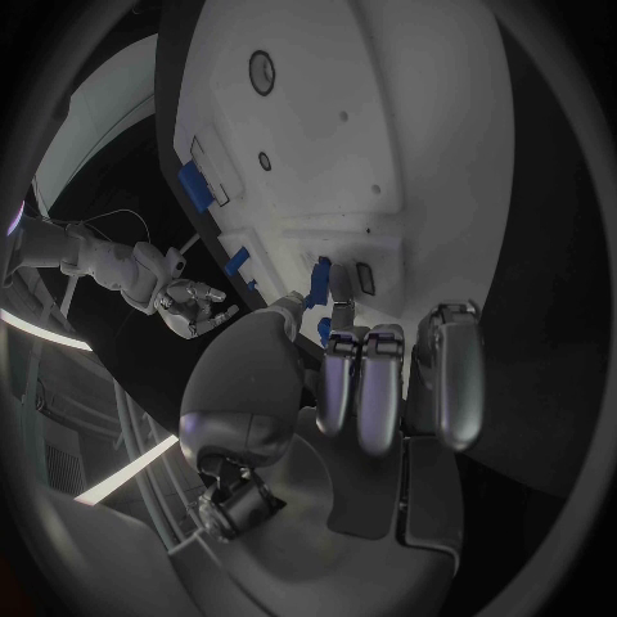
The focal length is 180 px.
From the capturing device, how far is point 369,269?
0.111 metres

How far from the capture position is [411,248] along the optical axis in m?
0.088

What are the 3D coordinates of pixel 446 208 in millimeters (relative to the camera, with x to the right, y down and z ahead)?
(61, -37, 60)

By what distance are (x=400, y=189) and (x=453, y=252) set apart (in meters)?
0.037

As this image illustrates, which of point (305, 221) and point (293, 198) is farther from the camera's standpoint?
point (305, 221)

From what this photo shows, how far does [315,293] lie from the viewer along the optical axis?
0.139m

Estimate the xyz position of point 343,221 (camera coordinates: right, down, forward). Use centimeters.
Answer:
(2.2, -4.8, 11.2)

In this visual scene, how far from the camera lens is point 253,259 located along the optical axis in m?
0.243

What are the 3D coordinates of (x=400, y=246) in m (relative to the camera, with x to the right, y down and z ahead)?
(0.049, -0.028, 0.088)

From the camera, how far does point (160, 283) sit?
10.66 inches

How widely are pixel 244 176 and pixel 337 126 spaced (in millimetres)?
125

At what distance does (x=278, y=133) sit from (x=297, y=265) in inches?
4.16

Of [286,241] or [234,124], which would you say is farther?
[286,241]

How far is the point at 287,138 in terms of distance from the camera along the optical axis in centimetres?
8.4

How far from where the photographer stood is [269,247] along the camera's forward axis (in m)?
0.215

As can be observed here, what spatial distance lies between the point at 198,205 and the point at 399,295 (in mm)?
265

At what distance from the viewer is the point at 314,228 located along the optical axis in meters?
0.137

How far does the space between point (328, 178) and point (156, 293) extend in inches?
14.47

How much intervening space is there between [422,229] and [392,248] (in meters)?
0.019

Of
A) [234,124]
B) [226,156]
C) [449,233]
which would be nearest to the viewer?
[449,233]

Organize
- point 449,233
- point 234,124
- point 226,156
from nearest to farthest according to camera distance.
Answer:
point 449,233 → point 234,124 → point 226,156

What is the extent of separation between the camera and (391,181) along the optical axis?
66 mm

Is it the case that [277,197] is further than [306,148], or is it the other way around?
[277,197]
